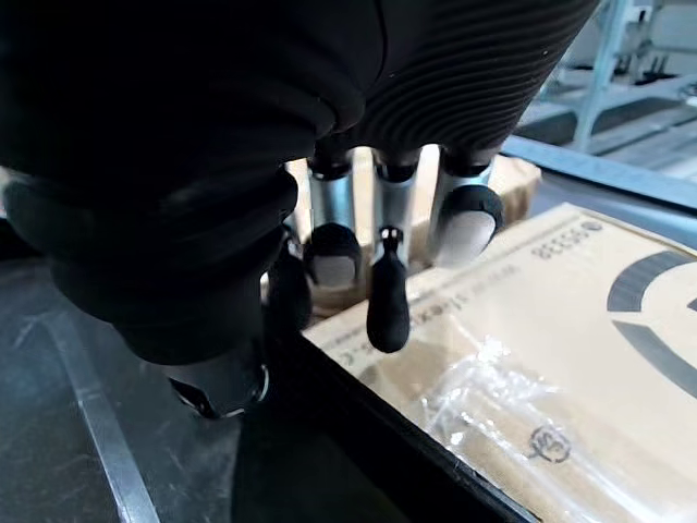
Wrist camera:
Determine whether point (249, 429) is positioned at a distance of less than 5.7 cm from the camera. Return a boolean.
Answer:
False
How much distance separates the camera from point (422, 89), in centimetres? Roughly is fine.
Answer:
7 cm
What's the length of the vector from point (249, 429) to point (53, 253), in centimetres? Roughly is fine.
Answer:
9 cm
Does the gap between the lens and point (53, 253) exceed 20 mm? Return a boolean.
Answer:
True
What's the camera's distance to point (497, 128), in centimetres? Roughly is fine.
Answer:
8 cm
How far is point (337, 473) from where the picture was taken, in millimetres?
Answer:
102 mm
